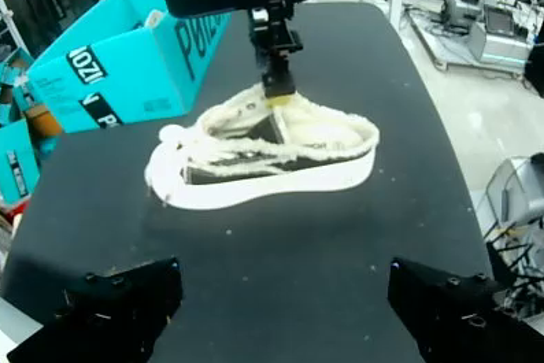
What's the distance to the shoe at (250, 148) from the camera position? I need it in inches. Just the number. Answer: 9.8
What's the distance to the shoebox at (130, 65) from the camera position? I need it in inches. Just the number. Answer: 13.4
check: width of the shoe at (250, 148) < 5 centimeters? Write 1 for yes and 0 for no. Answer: 0
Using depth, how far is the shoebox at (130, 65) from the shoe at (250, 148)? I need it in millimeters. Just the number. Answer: 240
